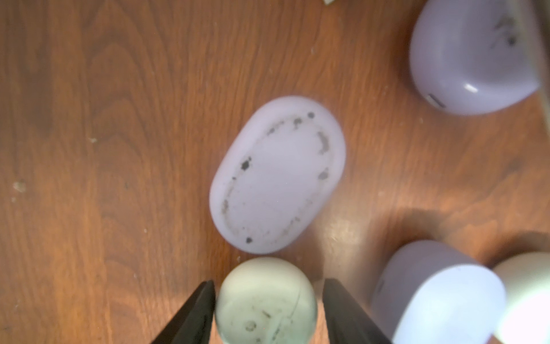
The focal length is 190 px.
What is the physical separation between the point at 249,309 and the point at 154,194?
67 millimetres

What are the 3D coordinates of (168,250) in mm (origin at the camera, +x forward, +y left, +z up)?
(102, 54, -37)

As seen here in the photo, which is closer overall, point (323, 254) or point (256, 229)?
point (256, 229)

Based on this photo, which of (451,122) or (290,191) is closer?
(290,191)

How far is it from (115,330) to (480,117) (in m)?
0.220

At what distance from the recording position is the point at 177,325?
65 millimetres

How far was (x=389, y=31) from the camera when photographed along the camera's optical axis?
0.263 ft

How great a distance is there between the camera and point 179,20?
7.9 centimetres

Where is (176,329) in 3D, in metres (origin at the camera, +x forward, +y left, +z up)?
(0.063, 0.031, -0.047)

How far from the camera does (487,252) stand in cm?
10.2

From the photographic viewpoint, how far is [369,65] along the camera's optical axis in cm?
8.3

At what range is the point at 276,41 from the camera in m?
0.081

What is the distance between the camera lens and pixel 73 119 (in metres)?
0.087

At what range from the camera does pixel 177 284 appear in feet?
0.349

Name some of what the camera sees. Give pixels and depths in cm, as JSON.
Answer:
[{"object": "round white earphone case", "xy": [264, 307], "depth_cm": 7.6}, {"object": "lavender oval case", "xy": [276, 176], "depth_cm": 6.5}]

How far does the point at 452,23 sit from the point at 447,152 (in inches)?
2.11

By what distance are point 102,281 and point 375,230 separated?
15.0 centimetres
